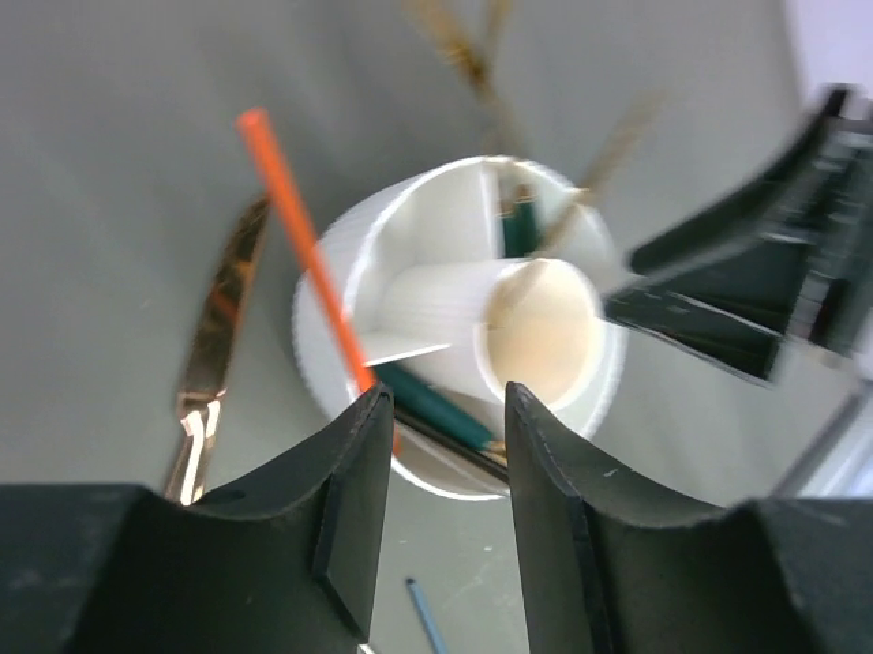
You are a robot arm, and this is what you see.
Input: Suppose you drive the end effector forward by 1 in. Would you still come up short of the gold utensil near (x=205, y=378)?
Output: Yes.
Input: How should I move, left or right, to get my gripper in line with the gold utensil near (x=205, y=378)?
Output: Measured against the claw, the gold utensil near (x=205, y=378) lies left.
